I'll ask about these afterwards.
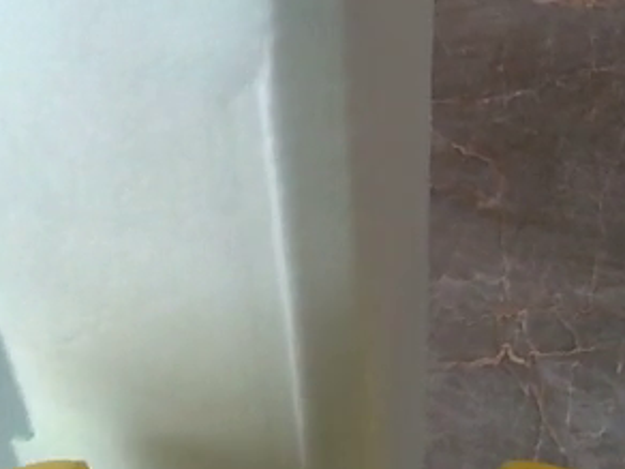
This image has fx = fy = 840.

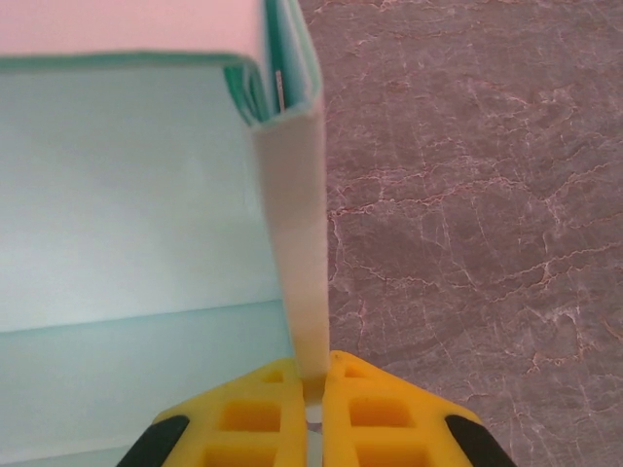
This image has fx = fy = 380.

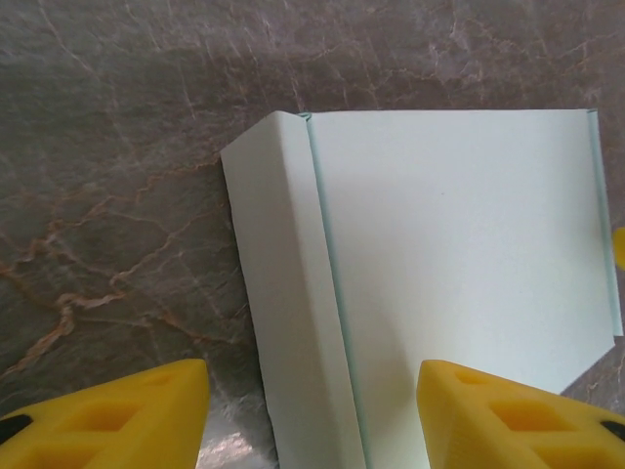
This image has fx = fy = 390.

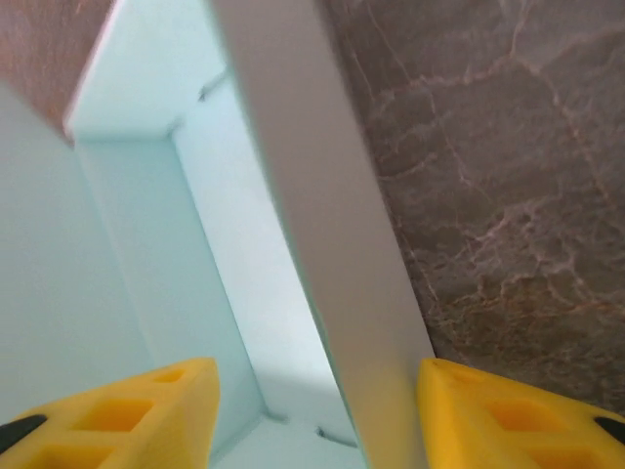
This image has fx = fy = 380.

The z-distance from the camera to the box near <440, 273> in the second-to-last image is 106mm.
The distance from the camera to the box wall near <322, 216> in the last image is 86mm.
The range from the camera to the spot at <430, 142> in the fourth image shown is 91mm.
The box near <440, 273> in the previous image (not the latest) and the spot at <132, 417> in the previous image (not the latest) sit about 81mm from each other.
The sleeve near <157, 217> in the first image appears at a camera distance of 78mm.
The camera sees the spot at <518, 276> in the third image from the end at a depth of 238mm.
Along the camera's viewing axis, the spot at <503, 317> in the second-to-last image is 122mm out.
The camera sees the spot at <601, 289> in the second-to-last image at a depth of 164mm.
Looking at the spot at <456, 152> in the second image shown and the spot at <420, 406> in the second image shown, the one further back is the spot at <456, 152> in the second image shown.
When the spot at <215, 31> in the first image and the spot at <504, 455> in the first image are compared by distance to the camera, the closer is the spot at <215, 31> in the first image.
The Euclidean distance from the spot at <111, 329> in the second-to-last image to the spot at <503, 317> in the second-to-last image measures 116mm.
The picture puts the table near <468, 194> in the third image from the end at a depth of 248mm.
